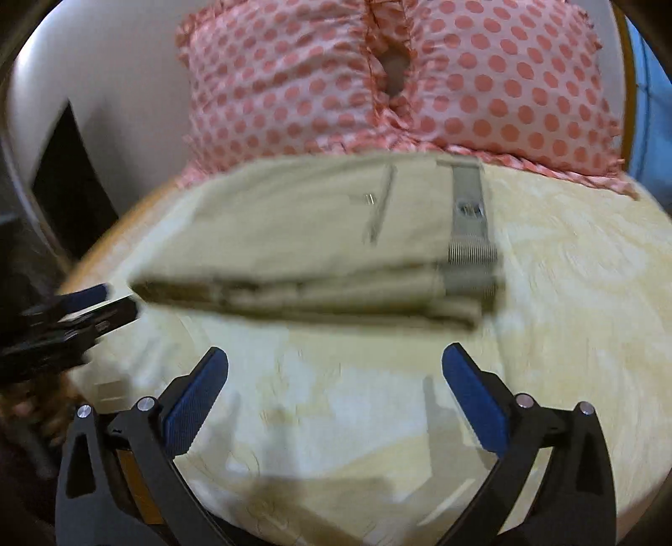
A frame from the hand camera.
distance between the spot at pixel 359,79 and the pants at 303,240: 34.1 centimetres
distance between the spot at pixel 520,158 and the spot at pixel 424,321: 34.1 centimetres
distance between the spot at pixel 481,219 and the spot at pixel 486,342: 10.7 centimetres
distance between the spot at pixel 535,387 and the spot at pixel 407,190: 19.9 centimetres
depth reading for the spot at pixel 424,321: 15.1 centimetres
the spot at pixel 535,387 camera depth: 9.7 centimetres
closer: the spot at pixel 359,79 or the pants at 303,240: the pants at 303,240
